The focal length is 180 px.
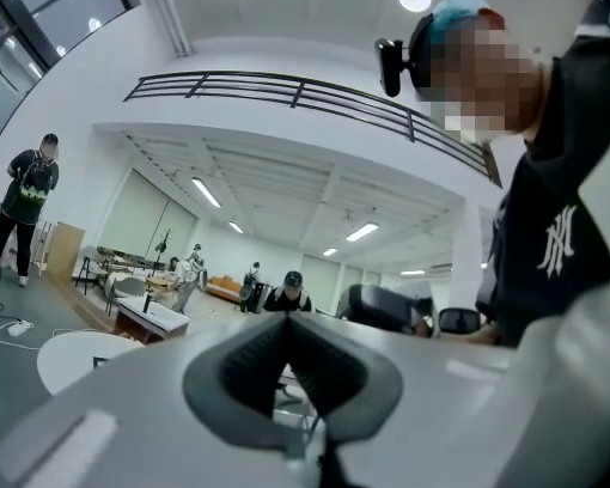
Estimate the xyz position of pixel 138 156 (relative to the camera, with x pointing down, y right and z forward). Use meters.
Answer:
(-1.765, -3.432, 2.548)

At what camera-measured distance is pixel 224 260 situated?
6214 millimetres

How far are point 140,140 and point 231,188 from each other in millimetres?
2081

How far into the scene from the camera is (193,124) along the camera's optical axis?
1.47 meters

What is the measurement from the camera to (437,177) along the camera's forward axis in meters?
1.64

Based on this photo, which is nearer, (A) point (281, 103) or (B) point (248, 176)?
(A) point (281, 103)

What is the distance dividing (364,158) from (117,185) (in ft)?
14.24

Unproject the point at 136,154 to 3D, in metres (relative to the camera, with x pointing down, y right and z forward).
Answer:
(-1.771, -3.422, 2.503)

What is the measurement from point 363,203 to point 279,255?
13.789 feet

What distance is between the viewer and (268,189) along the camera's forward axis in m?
3.24

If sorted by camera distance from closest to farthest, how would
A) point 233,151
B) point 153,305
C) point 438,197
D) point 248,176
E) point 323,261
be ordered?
point 153,305, point 438,197, point 233,151, point 248,176, point 323,261

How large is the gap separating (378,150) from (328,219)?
2.43 meters

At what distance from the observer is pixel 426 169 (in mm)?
1637

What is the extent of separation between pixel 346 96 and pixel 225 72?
1855mm

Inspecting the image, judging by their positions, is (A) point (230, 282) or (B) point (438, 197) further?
(A) point (230, 282)

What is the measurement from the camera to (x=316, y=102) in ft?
6.28

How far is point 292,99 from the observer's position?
6.130ft

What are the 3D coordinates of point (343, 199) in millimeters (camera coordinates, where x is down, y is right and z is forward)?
(-750, 667, 2987)

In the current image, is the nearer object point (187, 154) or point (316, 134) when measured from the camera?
point (316, 134)

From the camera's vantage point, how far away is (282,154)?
2.16 meters

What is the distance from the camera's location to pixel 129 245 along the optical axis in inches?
126.54

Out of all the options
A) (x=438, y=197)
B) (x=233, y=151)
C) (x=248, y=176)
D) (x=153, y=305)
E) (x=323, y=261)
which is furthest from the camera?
(x=323, y=261)

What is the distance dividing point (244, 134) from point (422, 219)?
3.11 metres
